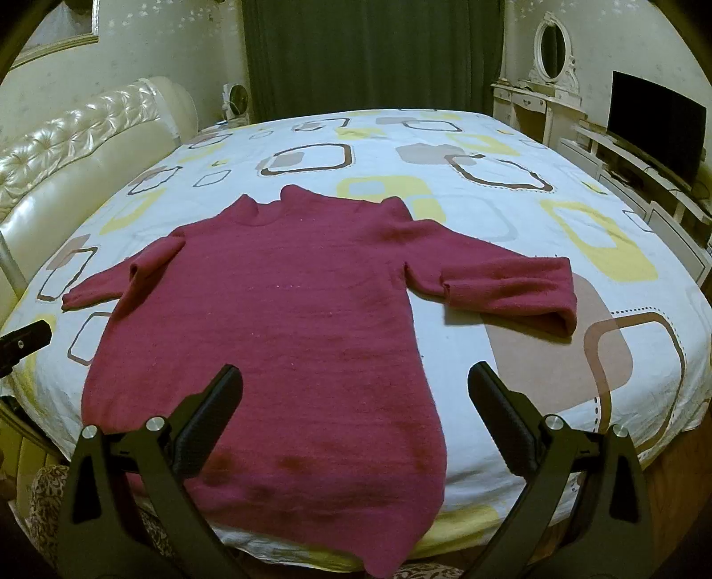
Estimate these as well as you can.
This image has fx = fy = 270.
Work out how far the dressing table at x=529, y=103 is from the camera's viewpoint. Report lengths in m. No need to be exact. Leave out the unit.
1.60
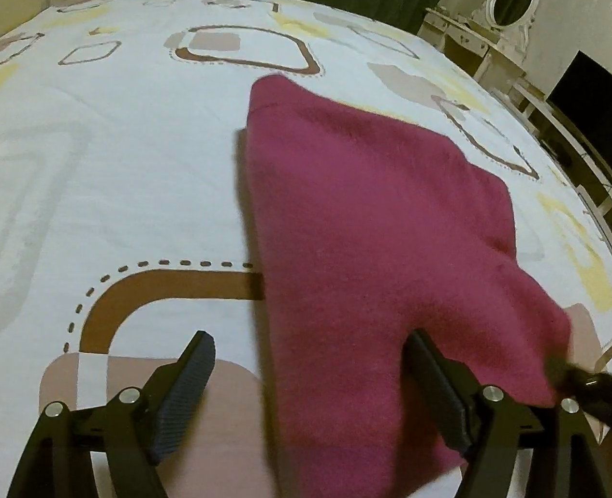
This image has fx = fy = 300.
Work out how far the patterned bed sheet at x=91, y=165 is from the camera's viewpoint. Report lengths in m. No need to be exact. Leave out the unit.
0.19
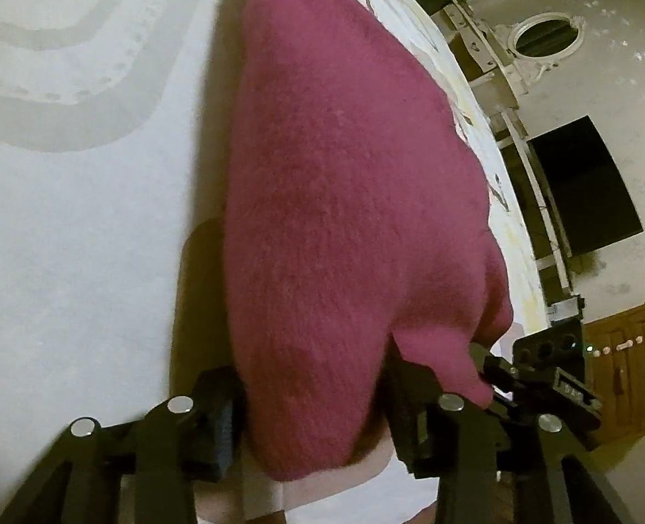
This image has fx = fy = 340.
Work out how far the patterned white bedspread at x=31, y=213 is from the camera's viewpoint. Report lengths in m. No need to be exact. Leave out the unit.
0.07
